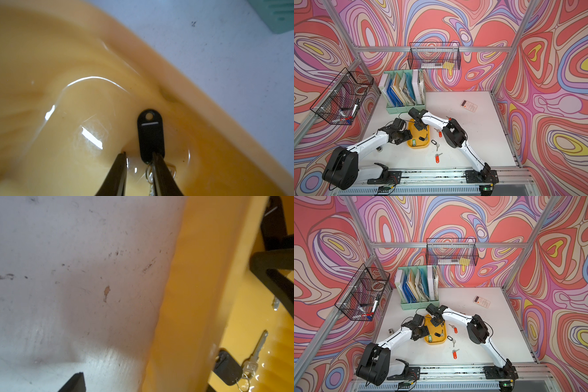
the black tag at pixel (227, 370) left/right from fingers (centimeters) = right: 9.1
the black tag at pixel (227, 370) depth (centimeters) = 14.6
